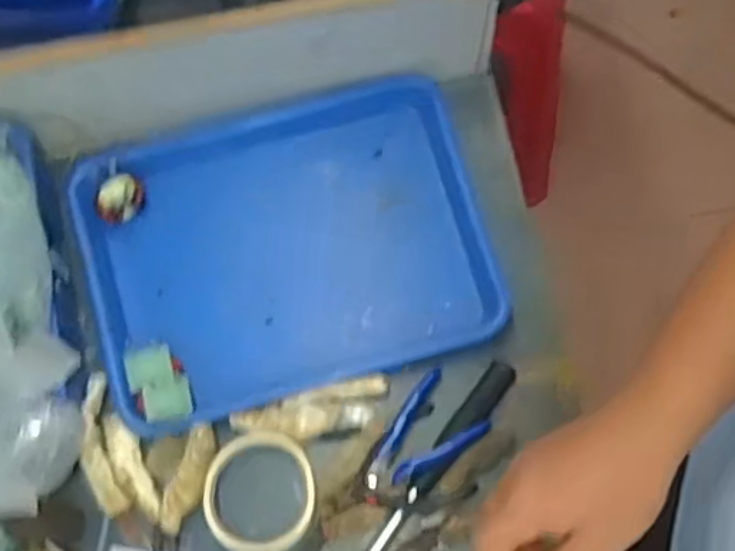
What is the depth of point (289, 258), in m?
0.69
